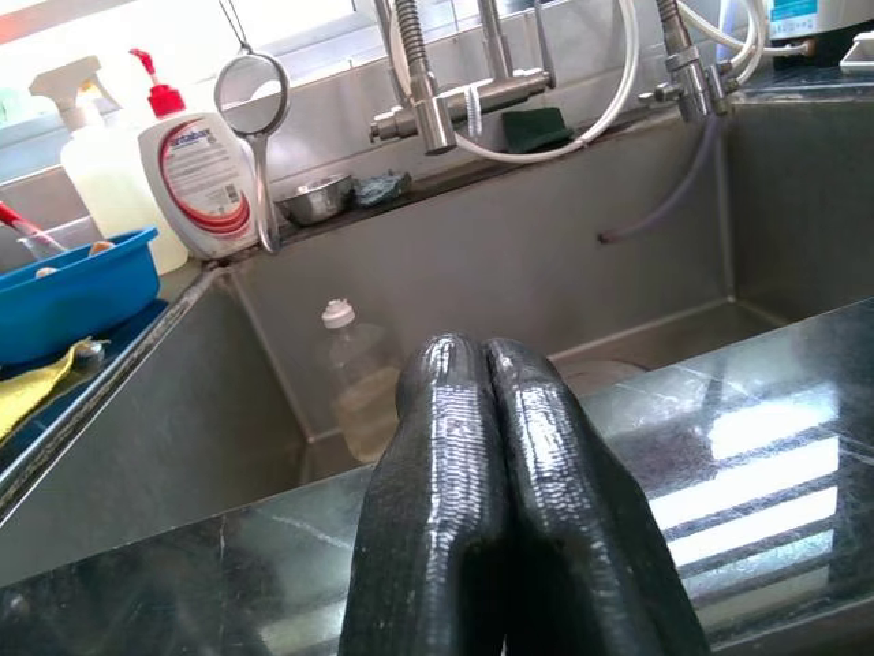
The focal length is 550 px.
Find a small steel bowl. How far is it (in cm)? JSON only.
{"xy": [317, 201], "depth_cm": 54.0}
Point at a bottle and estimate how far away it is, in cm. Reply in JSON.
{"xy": [101, 164], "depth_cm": 51.7}
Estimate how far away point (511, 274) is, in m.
0.585
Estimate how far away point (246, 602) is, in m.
0.135
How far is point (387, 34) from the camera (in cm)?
50.4
